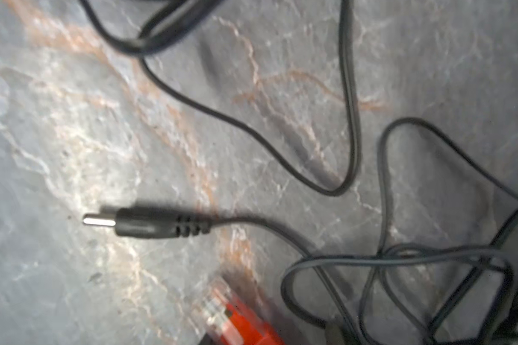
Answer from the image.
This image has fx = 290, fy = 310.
(1) State whether the fingertips appear to the right or left of the black plug at (138, 223) in the image.
Solution: right
(2) Would a person carrying the orange plug at (246, 336) over to the black plug at (138, 223) have to move it toward the right or the left side of the photo?
Solution: left
(3) To be placed on the orange plug at (246, 336), does the black plug at (138, 223) have to go down or up in the frame?
Solution: down
